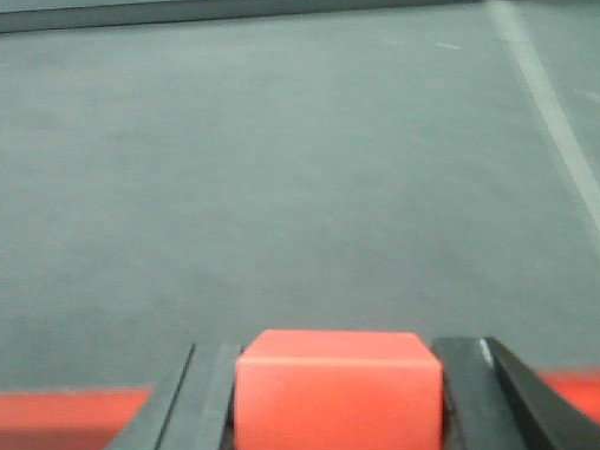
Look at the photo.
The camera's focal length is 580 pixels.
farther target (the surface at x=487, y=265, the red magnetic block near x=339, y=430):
the surface at x=487, y=265
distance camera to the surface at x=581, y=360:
15.7 in
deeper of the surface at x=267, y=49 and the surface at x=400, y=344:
the surface at x=267, y=49
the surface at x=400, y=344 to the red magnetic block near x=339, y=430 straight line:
0.8 in
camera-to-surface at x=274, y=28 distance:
43.8 in
